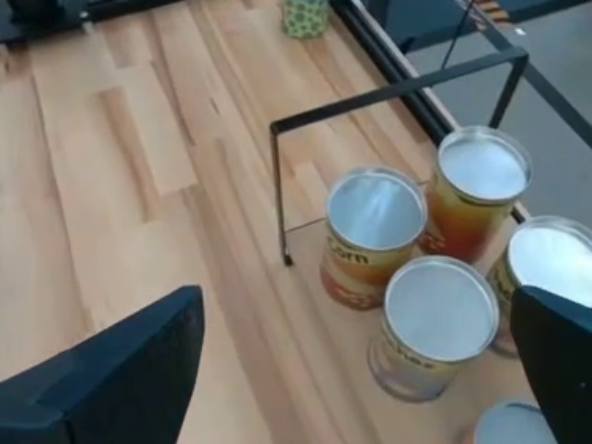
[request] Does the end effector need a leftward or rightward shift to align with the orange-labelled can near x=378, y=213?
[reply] Hmm, right.
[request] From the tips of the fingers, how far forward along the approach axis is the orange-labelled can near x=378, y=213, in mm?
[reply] The orange-labelled can near x=378, y=213 is 226 millimeters ahead.
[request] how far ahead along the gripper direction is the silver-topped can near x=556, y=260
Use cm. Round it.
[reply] 20 centimeters forward.
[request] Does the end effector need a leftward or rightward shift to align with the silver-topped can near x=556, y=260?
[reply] The silver-topped can near x=556, y=260? right.
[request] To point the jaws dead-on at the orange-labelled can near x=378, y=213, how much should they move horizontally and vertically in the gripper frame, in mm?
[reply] Go 29 millimeters right and 63 millimeters down.
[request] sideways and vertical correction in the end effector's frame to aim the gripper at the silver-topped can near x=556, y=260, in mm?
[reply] Shift 141 millimeters right and 85 millimeters down.
